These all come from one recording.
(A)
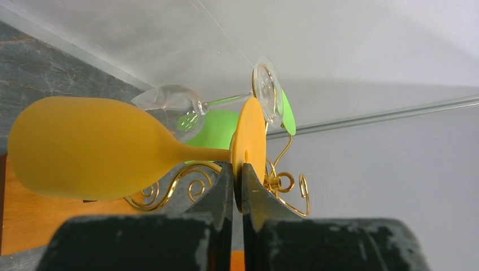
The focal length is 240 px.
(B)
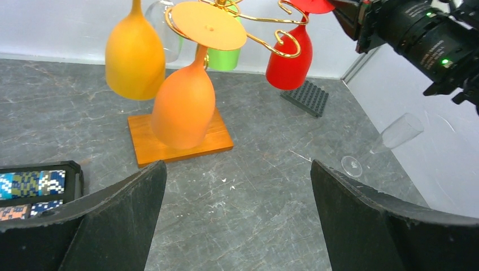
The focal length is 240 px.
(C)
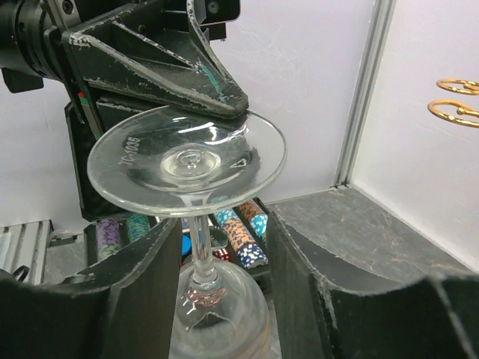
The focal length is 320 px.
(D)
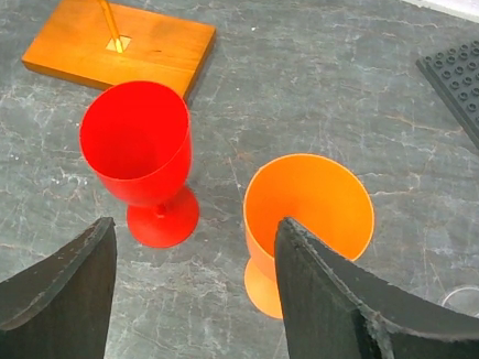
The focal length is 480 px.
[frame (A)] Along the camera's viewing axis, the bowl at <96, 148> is 124 mm out.
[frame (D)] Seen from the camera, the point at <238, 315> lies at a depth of 443 mm.
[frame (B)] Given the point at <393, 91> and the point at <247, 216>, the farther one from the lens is the point at <393, 91>.
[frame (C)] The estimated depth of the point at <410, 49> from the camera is 677 mm.
